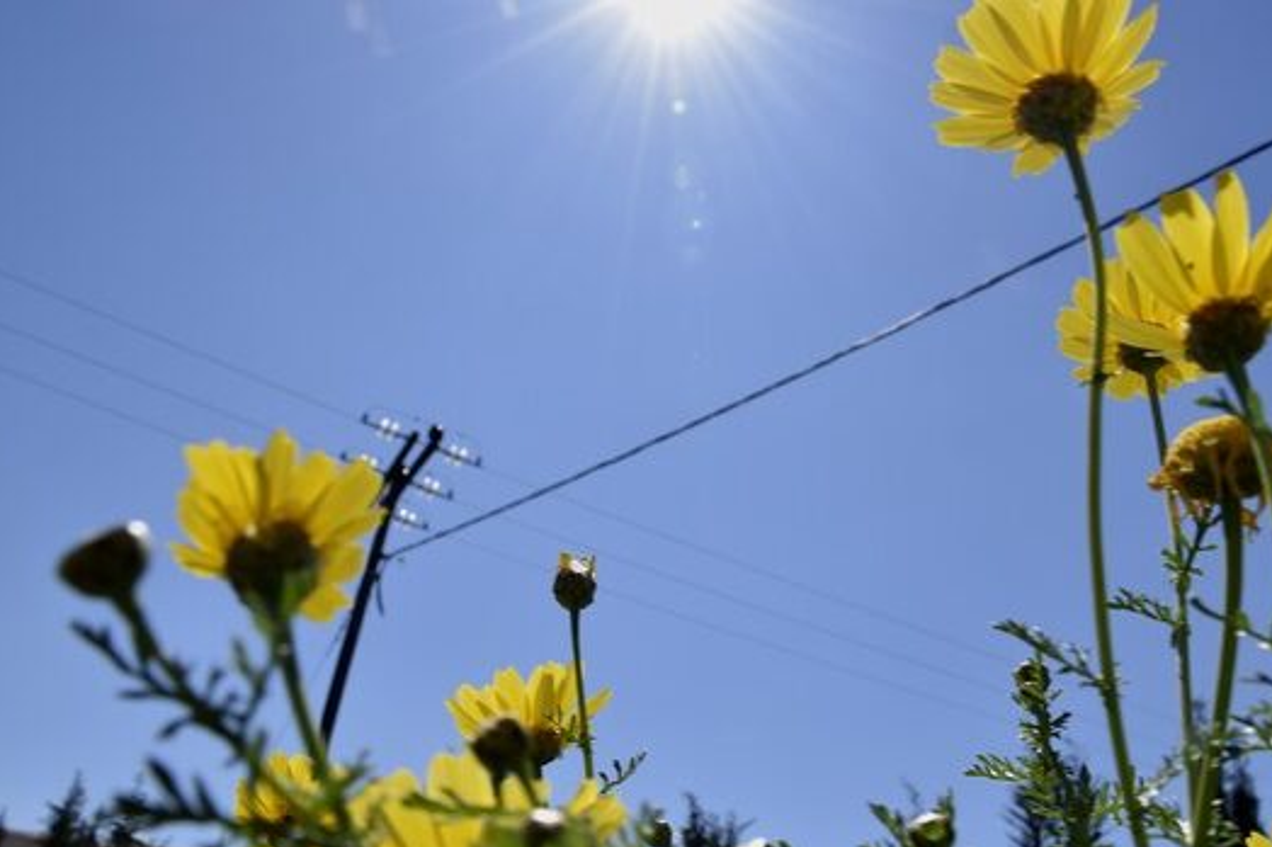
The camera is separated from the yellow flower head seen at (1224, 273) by 16 inches.
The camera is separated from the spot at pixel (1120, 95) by 19 inches.
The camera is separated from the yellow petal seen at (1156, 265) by 16 inches.
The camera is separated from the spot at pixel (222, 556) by 14 inches.
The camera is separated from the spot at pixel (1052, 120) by 18 inches.
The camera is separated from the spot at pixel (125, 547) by 12 inches.
